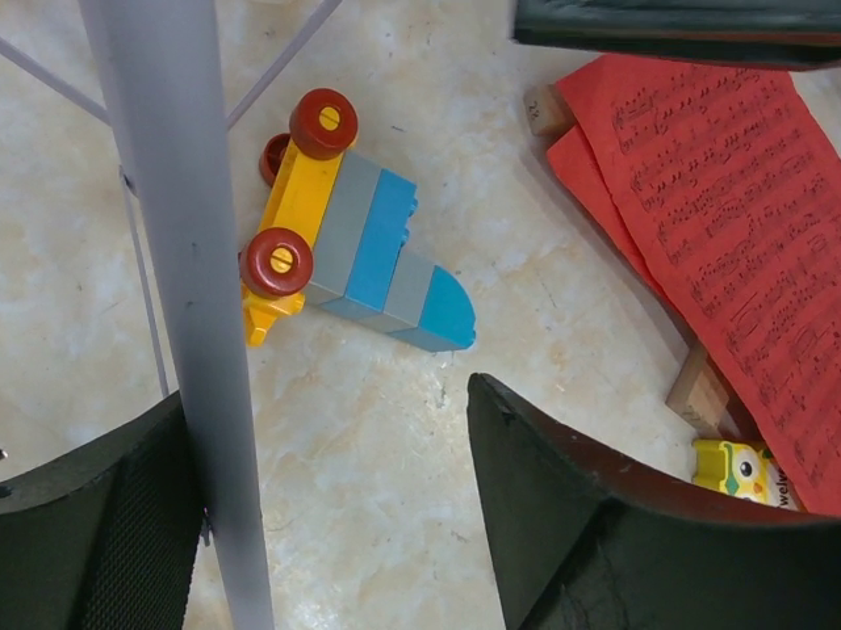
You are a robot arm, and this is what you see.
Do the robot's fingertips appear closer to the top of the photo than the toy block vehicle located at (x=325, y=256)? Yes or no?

No.

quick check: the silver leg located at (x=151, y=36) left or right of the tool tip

Left.

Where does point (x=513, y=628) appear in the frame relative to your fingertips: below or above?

Below.

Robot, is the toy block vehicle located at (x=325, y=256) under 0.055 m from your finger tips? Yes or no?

No.

